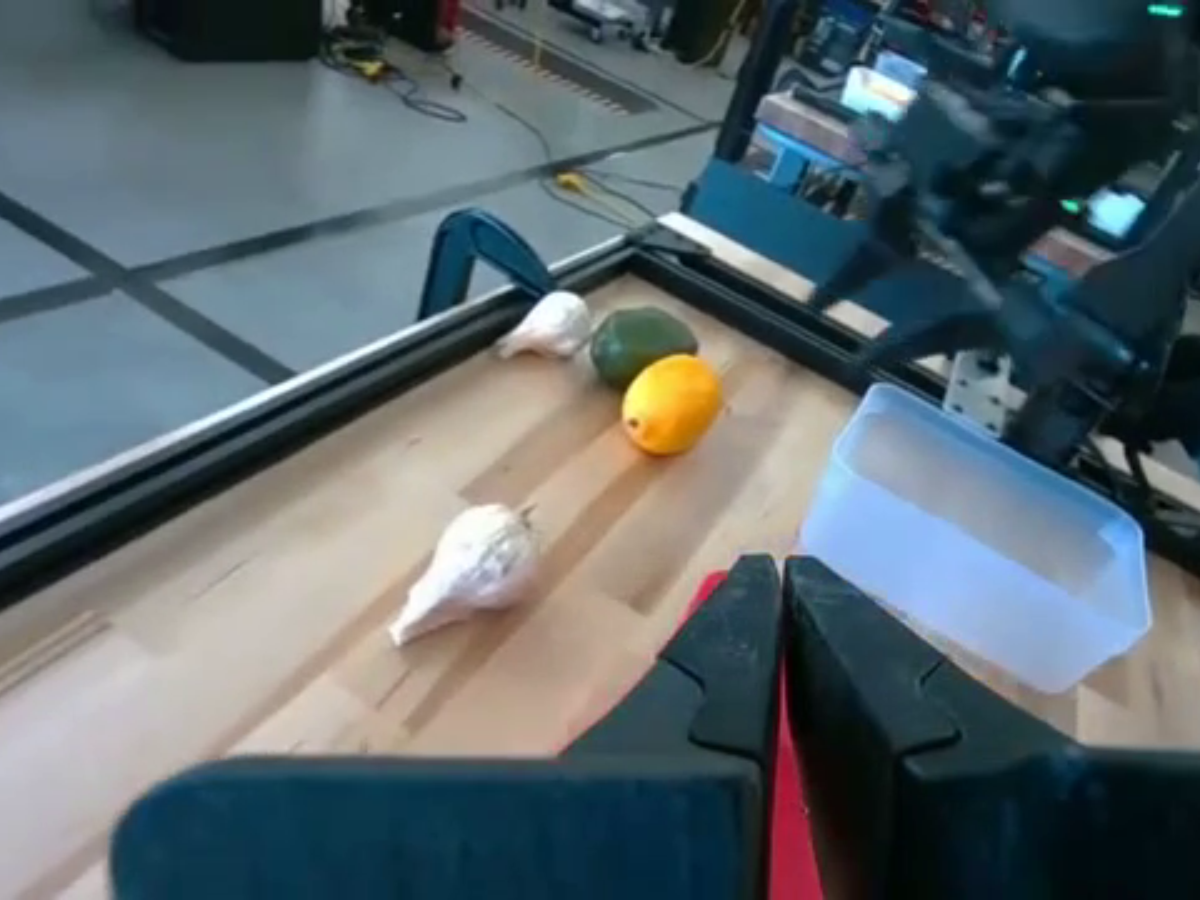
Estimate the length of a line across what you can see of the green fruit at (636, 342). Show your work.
Actual size ≈ 6.3 cm
Opposite edges: (595, 364), (679, 320)
Size in pixels = √((679 − 595)² + (364 − 320)²) = 95 px
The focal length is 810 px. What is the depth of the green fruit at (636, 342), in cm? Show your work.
Depth = focal length × actual size / size in pixels = 810 × 6.3 / 95 = 53.7 cm
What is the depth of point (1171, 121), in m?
0.377
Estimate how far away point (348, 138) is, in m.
2.900
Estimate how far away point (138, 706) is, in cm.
26.9
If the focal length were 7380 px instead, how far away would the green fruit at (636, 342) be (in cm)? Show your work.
Depth = focal length × actual size / size in pixels = 7380 × 6.3 / 95 = 489.4 cm
